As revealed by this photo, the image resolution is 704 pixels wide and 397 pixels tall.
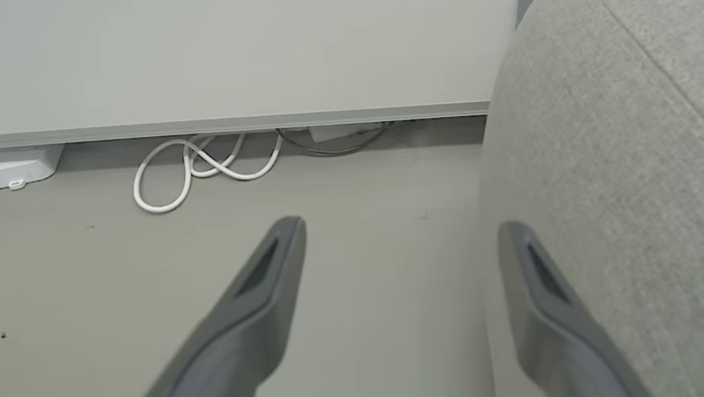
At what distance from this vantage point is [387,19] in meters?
0.583

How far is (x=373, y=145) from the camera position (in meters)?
0.742

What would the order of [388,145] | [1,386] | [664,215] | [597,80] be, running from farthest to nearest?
[388,145] → [1,386] → [597,80] → [664,215]

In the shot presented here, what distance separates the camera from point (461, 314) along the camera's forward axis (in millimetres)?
500

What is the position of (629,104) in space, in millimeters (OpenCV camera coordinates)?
(97, -33, 164)

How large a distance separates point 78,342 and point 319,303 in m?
0.249

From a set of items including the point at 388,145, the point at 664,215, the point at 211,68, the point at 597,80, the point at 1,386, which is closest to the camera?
the point at 664,215

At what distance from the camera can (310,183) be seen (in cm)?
69.1

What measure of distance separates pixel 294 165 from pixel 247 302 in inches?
25.38

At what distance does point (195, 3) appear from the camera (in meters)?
0.581

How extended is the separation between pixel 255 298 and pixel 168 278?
542 millimetres

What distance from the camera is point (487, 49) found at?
60.1cm

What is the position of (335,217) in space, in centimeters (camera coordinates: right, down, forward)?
(-2.1, 2.4, 63.4)

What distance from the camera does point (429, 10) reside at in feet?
1.877

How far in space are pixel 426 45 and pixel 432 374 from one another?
15.04 inches

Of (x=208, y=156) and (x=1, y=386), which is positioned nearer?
(x=1, y=386)

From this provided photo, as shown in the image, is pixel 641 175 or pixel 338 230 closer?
pixel 641 175

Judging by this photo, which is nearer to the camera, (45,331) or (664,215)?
(664,215)

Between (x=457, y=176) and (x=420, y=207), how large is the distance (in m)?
0.077

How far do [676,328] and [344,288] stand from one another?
0.446 m

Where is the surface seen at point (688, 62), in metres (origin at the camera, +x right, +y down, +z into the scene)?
(0.113, -0.046, 0.154)

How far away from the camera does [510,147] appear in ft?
0.866

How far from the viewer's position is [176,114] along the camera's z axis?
681 millimetres
